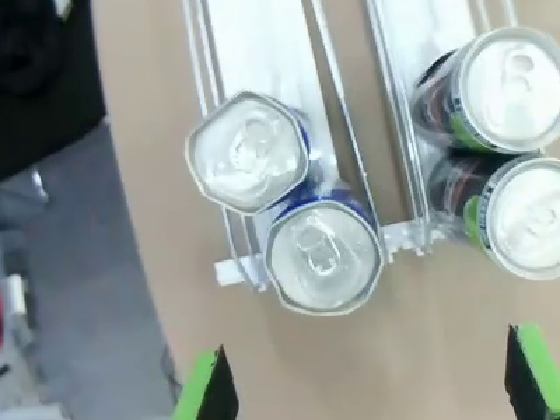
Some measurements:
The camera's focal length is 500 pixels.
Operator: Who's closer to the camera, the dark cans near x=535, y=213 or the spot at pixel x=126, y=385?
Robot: the dark cans near x=535, y=213
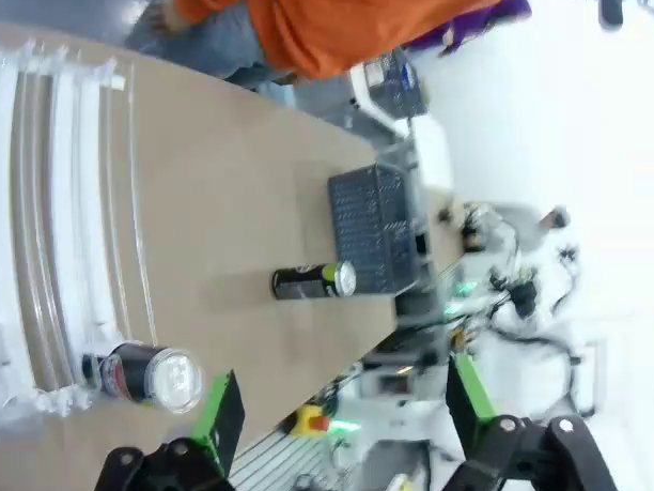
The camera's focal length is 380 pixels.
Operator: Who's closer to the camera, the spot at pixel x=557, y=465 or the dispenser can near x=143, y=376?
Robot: the spot at pixel x=557, y=465
